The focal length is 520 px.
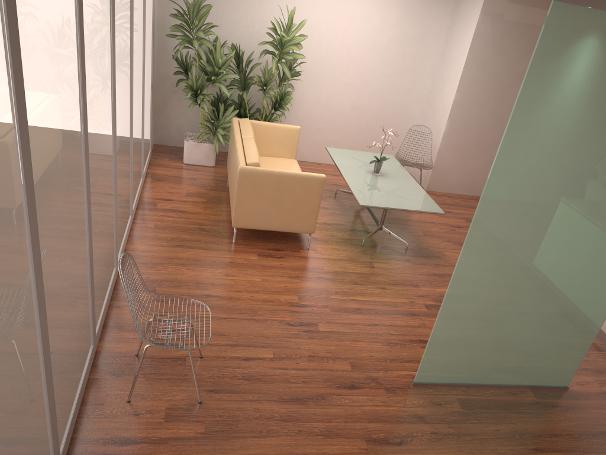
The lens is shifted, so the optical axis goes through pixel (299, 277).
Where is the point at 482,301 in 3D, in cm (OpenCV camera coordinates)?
(124, 16, 354)

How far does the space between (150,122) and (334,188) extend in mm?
2550

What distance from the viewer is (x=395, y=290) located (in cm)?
505

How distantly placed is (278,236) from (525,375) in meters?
2.81

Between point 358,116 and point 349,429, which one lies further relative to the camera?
point 358,116

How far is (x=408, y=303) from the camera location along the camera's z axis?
4866mm

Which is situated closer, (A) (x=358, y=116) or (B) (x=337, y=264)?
(B) (x=337, y=264)

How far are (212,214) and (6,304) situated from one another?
413 cm

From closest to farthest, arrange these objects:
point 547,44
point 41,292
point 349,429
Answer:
point 41,292, point 547,44, point 349,429

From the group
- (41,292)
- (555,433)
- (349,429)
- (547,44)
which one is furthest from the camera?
(555,433)

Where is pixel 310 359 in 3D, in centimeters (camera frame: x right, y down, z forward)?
(9, 61, 393)

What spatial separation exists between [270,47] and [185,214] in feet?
9.52

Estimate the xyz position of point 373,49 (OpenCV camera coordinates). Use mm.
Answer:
(1032, -3184, 7275)

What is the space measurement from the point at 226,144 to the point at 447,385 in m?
5.15

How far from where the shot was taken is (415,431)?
136 inches

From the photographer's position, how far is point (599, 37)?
8.92ft

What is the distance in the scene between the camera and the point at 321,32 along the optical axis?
7.06 metres

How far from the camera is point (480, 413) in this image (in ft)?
12.2

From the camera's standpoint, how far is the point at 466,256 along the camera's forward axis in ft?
10.9

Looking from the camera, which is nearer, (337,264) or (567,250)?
(567,250)

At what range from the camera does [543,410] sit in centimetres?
387

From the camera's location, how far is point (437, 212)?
215 inches

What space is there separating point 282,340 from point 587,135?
2457 millimetres
